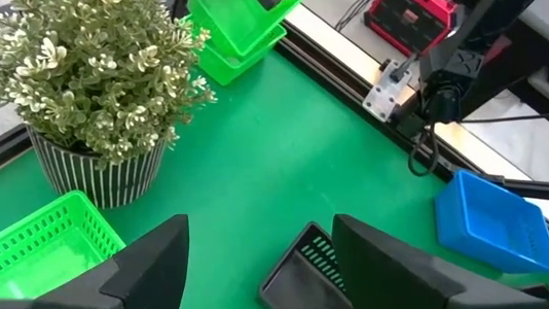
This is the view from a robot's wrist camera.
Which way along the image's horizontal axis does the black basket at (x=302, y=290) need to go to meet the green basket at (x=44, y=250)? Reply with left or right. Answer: left
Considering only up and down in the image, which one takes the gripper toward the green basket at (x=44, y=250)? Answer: down
